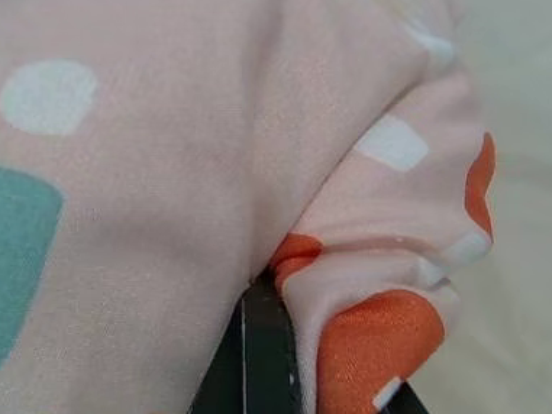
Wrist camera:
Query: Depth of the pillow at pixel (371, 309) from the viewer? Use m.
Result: Approx. 0.081 meters.
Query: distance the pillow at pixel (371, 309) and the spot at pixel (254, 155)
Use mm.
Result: Approx. 31 millimeters.
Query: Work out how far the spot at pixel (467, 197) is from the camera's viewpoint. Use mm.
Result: Approx. 115 millimeters.
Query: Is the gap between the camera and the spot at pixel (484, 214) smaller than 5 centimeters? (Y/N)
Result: N.
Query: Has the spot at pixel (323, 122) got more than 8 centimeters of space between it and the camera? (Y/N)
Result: Y.
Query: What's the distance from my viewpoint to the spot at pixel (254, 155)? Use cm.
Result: Approx. 9.5 centimeters.
